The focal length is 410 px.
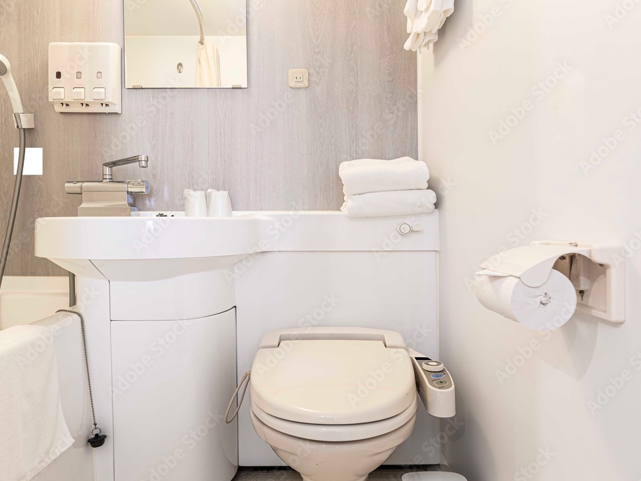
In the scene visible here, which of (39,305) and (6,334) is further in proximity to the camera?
(39,305)

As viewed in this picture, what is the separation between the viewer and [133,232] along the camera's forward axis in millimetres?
986

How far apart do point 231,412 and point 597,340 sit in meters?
1.03

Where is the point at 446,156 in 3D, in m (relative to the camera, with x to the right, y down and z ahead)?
(0.37, -0.25, 1.20)

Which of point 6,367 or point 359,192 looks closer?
point 6,367

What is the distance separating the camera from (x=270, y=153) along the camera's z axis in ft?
4.89

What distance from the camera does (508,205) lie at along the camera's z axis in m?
0.82

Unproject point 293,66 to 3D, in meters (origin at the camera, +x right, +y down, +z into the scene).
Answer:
(-0.10, -0.63, 1.48)

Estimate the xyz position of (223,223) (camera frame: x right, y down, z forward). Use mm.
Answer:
(-253, -43, 1082)

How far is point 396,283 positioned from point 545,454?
68 cm

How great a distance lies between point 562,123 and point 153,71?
1.36 metres

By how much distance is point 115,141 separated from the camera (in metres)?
1.51

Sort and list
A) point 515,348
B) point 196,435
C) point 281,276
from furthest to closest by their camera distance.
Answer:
point 281,276 → point 196,435 → point 515,348

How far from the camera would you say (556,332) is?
0.66 meters

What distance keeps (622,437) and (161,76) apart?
1.60 m

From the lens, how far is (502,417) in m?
0.86

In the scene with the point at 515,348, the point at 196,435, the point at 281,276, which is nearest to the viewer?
the point at 515,348

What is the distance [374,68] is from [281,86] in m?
0.34

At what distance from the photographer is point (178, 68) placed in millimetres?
1483

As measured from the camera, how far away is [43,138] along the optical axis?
1.51m

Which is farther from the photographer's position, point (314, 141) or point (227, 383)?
point (314, 141)

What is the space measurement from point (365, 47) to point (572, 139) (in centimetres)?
105

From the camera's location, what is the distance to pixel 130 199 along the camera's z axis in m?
1.38
